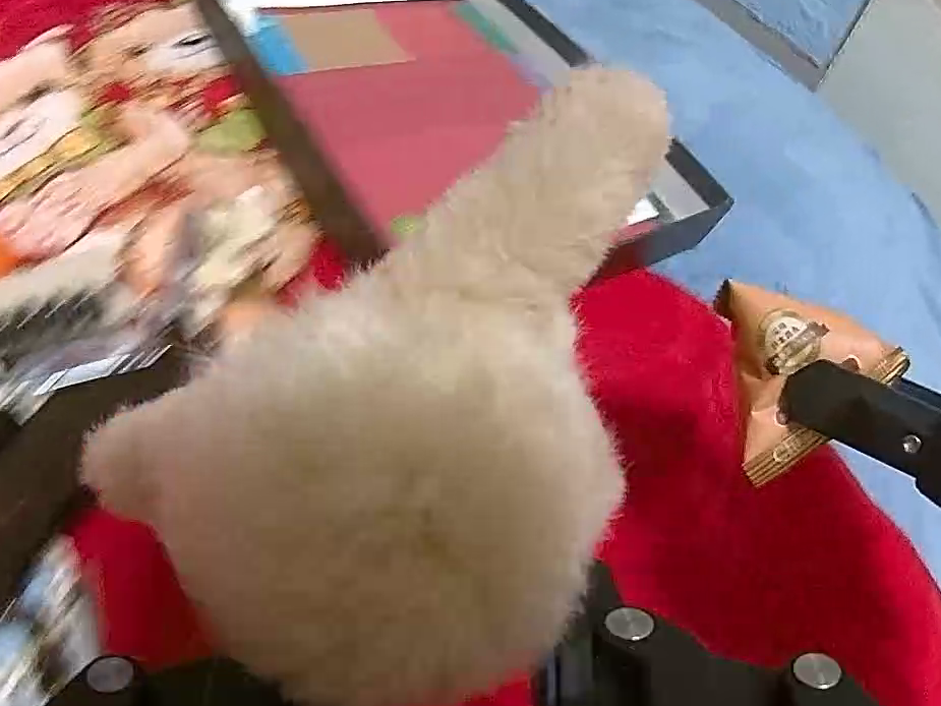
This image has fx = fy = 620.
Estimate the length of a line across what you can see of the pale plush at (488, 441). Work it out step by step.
Real size ≈ 4.4 cm
Opposite edges: (364, 274), (585, 571)
Size in pixels = sqrt((585 - 364)^2 + (571 - 274)^2) = 370 px
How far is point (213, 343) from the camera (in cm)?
20.7
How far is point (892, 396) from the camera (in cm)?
13.3
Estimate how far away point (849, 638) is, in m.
0.23
